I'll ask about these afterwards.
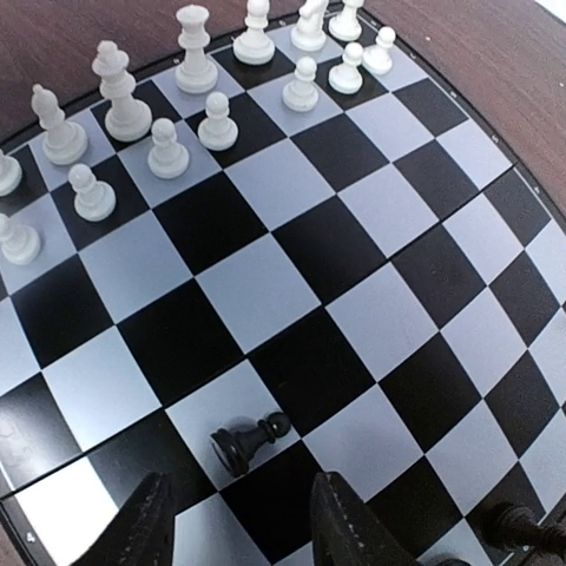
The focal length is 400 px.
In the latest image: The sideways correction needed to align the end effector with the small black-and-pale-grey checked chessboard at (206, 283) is 1.2 centimeters to the left.
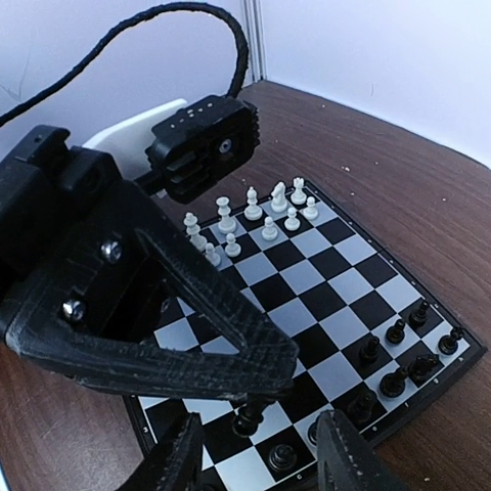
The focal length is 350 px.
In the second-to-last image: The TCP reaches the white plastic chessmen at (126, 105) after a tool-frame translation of 4.5 centimeters to the left, 9.2 centimeters up and 9.2 centimeters forward.
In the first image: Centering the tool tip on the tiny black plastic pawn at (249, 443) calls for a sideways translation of 0.2 centimeters to the right.
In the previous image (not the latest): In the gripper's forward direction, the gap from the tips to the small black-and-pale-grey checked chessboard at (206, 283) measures 6.2 centimeters.
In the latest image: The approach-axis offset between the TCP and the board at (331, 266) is 22.5 centimeters.
